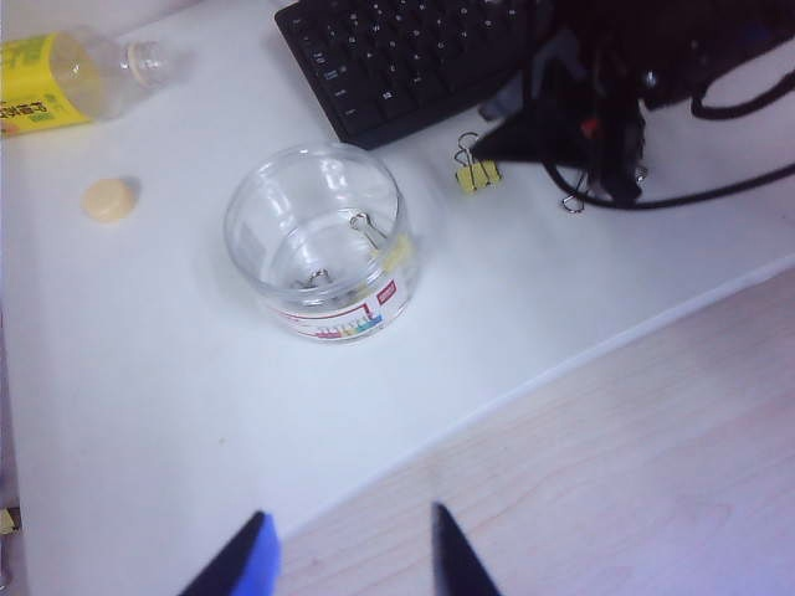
**Robot, is the small round yellowish cap under 19 centimetres from your finger tips? Return JSON.**
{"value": false}

